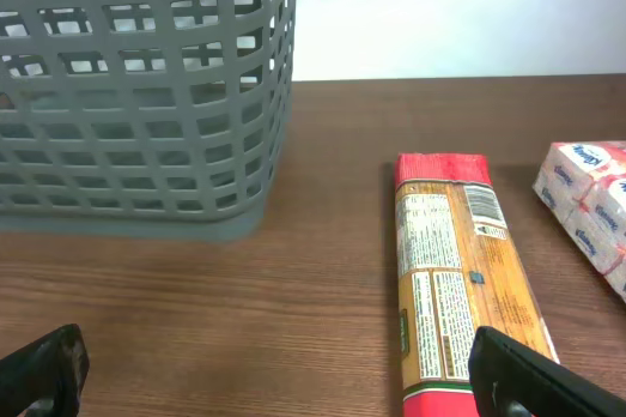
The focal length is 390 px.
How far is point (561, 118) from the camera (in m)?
0.47
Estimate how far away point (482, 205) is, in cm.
30.8
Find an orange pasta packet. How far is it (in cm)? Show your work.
Location: (462, 288)
Opposite edges: (398, 288), (528, 282)
Span in the image = sqrt((528 - 398)^2 + (288 - 282)^2) = 130 px
Physical span: about 8.5 cm
Depth = focal length * physical span / span in the image = 390 * 8.5 / 130 = 25.5 cm
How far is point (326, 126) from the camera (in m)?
0.48
